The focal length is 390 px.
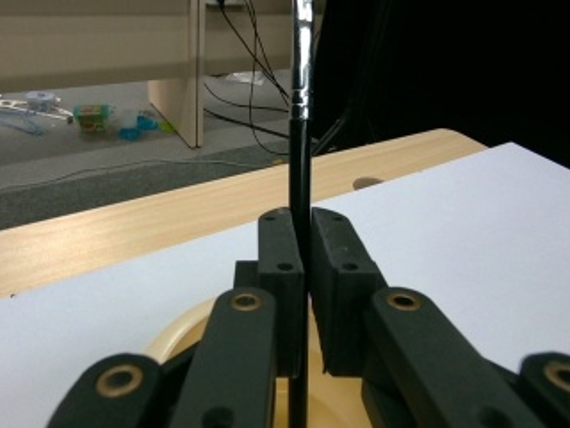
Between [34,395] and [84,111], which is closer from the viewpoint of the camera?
[34,395]

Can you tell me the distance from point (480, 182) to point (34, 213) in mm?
1368

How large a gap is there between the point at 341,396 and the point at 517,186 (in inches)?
15.11

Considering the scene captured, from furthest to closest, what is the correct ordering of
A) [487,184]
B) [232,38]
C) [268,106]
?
[268,106] > [232,38] > [487,184]

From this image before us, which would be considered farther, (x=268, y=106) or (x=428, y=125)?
(x=268, y=106)

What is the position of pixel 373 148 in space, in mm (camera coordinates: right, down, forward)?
(117, -87, 520)

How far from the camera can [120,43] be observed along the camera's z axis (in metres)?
1.324

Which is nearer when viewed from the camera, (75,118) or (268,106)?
(75,118)

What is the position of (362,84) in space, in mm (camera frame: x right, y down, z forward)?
(262, -440, 1327)

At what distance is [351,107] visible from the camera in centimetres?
139.0

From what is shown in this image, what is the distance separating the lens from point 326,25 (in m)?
1.283

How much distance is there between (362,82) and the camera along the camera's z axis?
4.343 ft

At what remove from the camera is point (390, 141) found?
21.43 inches

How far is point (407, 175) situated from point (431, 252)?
124 mm

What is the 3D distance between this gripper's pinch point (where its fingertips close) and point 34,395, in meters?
0.179

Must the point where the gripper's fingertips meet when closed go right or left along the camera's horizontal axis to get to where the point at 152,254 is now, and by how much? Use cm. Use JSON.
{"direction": "left", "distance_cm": 10.4}

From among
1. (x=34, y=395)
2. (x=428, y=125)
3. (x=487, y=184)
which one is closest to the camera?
(x=34, y=395)

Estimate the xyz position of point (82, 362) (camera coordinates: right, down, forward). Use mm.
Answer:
(-114, 84, 211)

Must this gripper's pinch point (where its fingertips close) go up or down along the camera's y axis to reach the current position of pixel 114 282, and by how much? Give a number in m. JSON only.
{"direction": "down", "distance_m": 0.039}

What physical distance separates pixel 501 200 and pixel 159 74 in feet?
4.504

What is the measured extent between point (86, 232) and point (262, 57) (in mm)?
1490

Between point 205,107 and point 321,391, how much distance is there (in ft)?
6.755

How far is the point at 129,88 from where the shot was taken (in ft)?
6.996

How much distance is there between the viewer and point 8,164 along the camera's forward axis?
1.463 metres

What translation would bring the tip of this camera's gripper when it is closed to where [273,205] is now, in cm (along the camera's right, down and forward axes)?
(-1.7, -1.6, 27.6)

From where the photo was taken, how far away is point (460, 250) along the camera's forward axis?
343 millimetres

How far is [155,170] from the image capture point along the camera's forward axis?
158.5cm
